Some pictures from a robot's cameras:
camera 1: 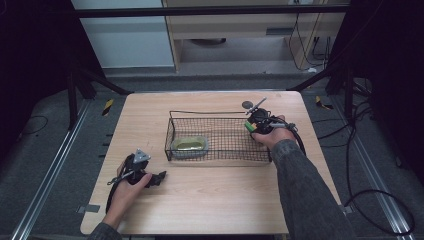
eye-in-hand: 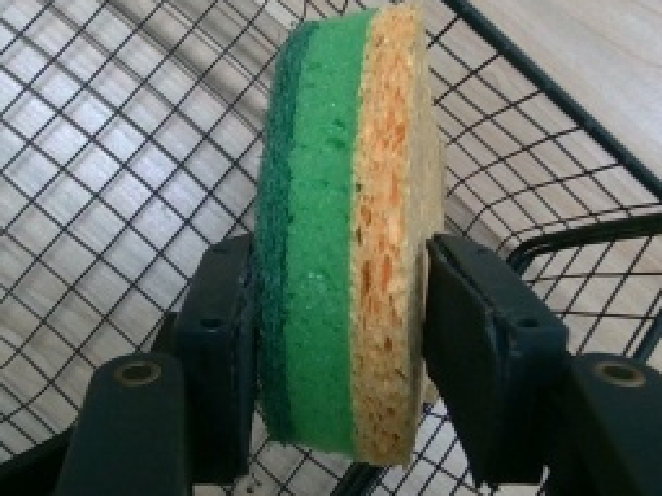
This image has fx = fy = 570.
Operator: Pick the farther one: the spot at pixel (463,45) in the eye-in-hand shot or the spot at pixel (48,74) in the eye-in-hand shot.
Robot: The spot at pixel (463,45) in the eye-in-hand shot.
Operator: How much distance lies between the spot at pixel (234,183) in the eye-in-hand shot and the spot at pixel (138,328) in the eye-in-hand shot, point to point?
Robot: Roughly 0.055 metres in a straight line.
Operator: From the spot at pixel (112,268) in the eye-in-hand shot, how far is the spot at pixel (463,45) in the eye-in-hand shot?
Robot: Somewhere around 0.147 metres.
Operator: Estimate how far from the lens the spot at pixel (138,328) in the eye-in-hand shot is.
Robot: Close to 0.171 metres.
